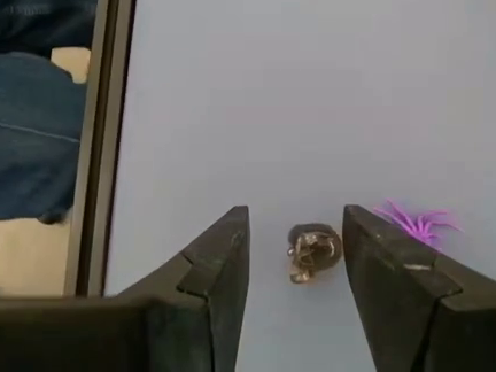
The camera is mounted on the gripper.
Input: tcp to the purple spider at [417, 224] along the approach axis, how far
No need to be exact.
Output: 3 cm
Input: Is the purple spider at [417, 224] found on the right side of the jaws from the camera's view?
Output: Yes
